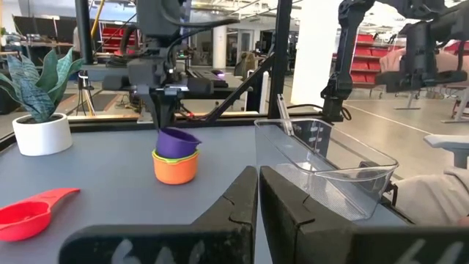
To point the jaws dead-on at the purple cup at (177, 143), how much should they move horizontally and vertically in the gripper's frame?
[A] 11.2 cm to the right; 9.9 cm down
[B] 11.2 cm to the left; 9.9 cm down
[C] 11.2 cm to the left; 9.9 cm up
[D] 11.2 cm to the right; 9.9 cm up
[B]
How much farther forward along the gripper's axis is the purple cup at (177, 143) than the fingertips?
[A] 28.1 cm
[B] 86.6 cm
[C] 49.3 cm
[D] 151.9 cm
[A]
